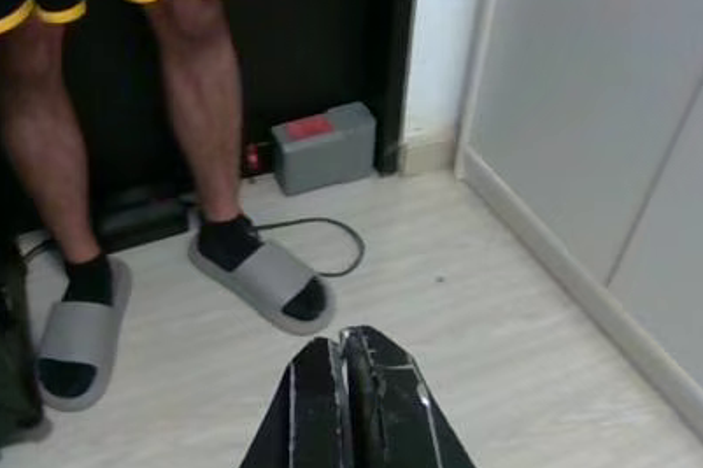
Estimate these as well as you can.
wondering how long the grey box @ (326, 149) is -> 0.18 meters
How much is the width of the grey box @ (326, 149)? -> 0.12 meters
